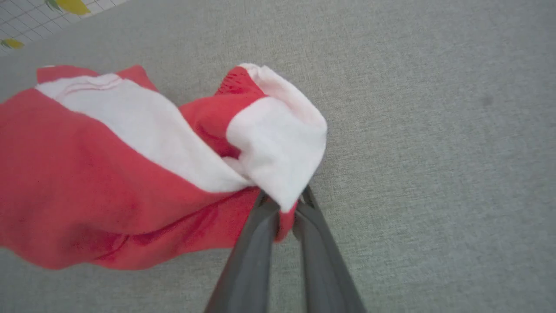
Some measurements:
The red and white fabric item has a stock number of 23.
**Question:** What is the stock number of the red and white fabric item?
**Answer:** Stock number 23

**Question:** I'm trying to figure out if the spot at (57, 58) or the spot at (279, 113) is closer to the camera. Which?
**Answer:** spot at (279, 113)

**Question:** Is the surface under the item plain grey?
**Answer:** Yes, the surface is plain grey.

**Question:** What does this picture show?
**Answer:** A dark two-fingered gripper is at a crumpled red and white piece of fabric, which looks like a garment, on a plain grey surface.

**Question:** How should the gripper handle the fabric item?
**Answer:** Pinch a fold of it firmly and lift slowly so it doesn't slip or snag.

